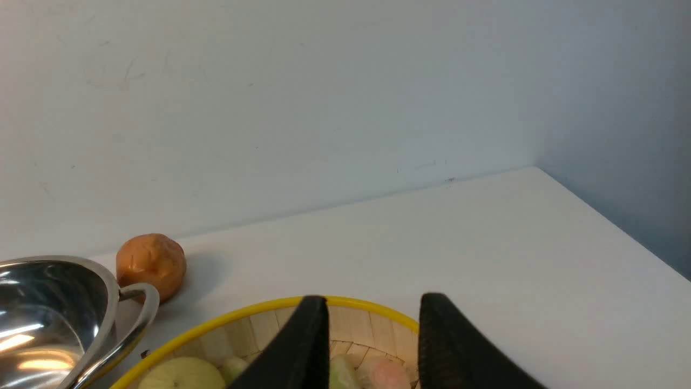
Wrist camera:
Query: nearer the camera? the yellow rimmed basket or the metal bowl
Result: The yellow rimmed basket
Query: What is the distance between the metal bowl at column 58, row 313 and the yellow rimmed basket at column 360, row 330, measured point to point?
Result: 288 millimeters
